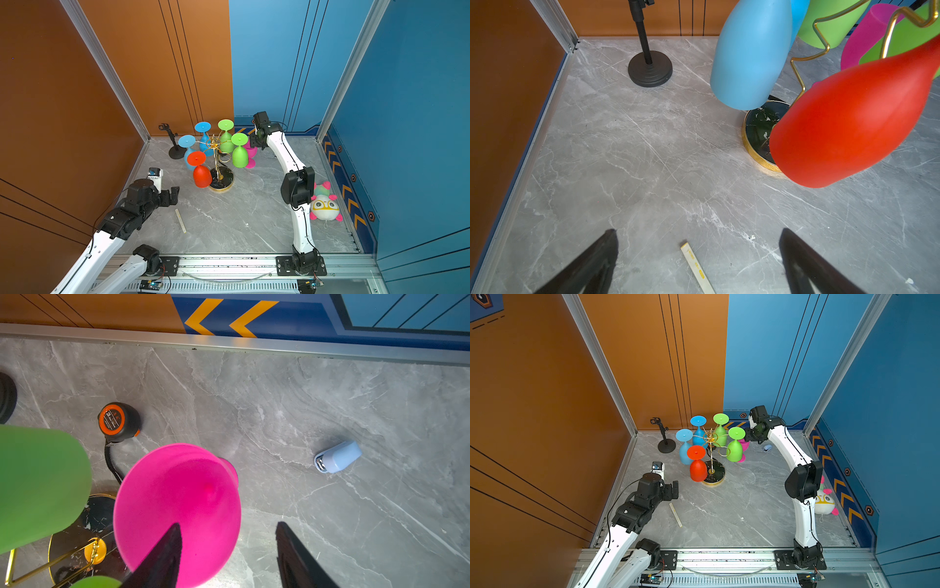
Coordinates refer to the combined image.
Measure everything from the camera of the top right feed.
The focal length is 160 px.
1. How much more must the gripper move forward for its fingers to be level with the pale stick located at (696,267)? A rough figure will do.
8 centimetres
